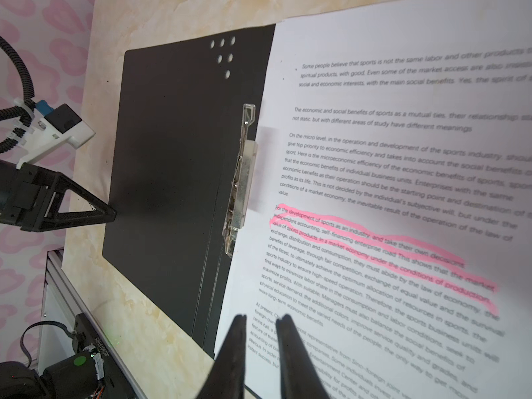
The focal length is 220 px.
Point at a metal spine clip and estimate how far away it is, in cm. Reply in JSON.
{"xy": [240, 179], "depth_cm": 20.9}
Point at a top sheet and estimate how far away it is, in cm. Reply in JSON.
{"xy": [428, 206], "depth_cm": 13.6}
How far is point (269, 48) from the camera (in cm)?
19.9
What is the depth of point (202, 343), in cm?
24.4
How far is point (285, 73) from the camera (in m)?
0.190
